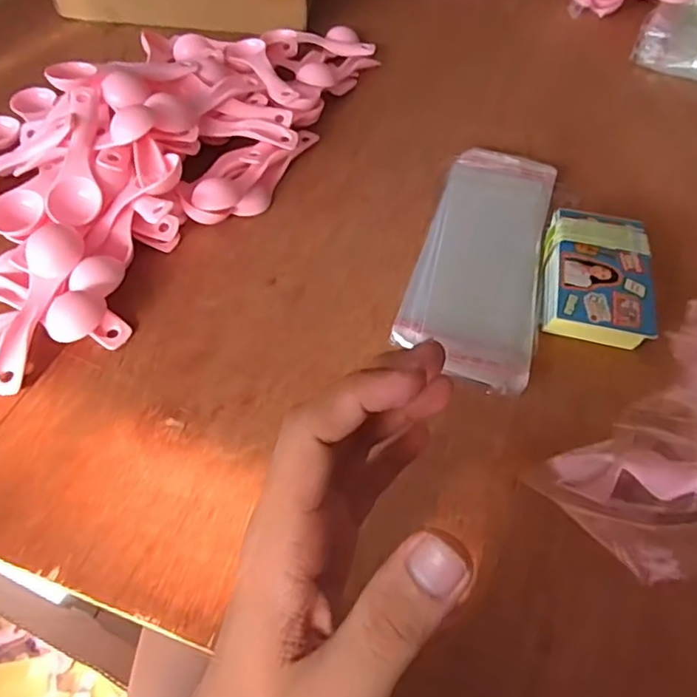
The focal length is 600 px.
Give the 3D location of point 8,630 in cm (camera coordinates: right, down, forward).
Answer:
(-46.8, 38.6, 86.2)

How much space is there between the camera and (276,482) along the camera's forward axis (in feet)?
0.60

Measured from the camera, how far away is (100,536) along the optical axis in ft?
1.03

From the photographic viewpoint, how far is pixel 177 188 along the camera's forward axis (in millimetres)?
429

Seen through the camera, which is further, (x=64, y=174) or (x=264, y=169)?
(x=264, y=169)

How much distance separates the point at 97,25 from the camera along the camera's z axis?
1.996ft

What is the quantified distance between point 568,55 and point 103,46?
1.606 feet

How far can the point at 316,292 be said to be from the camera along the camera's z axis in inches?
16.06

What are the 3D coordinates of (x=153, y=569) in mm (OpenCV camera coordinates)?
(-96, 108, 305)

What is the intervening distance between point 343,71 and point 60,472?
0.42 m

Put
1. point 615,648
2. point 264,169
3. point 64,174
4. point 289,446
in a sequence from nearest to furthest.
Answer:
point 289,446, point 615,648, point 64,174, point 264,169

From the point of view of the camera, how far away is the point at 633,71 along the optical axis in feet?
1.92

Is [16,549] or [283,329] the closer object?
[16,549]

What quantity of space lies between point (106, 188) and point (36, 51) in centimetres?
30.5

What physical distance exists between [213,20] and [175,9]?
0.134ft

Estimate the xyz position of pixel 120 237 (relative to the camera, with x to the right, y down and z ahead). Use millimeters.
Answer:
(-157, -77, 409)

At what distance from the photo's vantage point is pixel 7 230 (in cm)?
40.0

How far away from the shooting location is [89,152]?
40.9cm

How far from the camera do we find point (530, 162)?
48.7cm

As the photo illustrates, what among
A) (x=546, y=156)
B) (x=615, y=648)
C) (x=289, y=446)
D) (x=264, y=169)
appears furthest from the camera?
(x=546, y=156)

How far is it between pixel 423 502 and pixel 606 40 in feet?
1.85

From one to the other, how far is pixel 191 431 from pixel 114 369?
67 mm

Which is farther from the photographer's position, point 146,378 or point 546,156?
point 546,156
